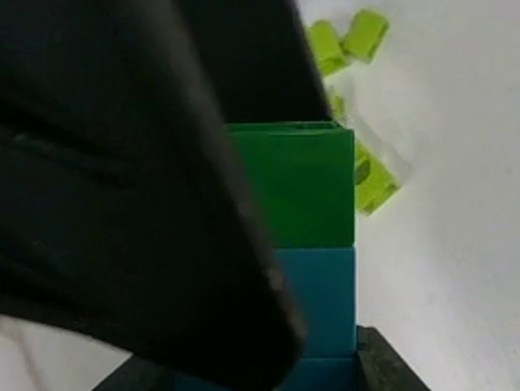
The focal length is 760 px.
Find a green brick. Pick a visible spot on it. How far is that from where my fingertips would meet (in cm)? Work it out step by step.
Where the fingertips would meet: at (269, 346), depth ~ 14.9 cm
Green brick: at (299, 164), depth ~ 12.1 cm
Ahead = object depth - fingertip depth = 12.1 - 14.9 = -2.8 cm
Right of the fingertips ~ 0.6 cm
Down from the fingertips ~ -3.2 cm
Distance = sqrt(ahead**2 + right**2 + down**2) = sqrt((-2.8)**2 + 0.6**2 + (-3.2)**2) = 4.3 cm
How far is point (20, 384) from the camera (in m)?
0.303
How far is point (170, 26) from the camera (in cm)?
8.3
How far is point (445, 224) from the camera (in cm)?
25.9
